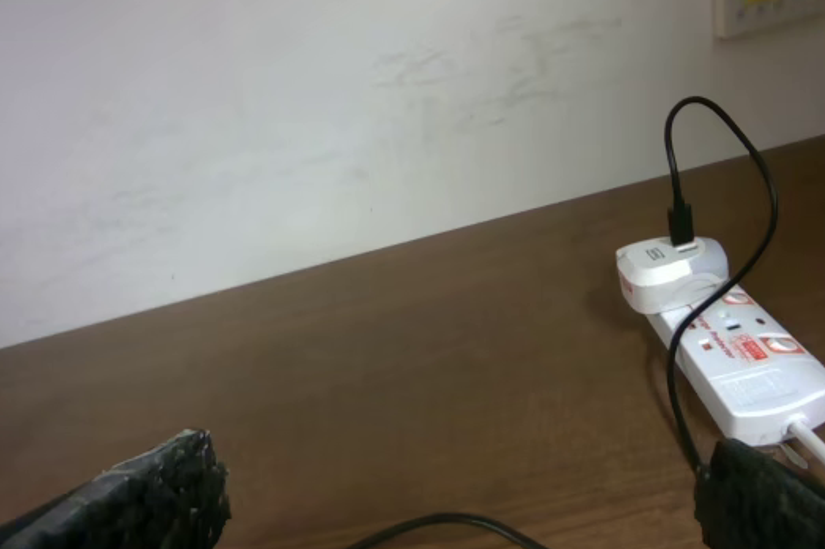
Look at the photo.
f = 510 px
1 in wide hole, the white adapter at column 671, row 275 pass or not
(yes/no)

no

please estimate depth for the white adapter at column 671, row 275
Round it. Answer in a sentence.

In camera coordinates, the white adapter at column 671, row 275 has a depth of 14 in.

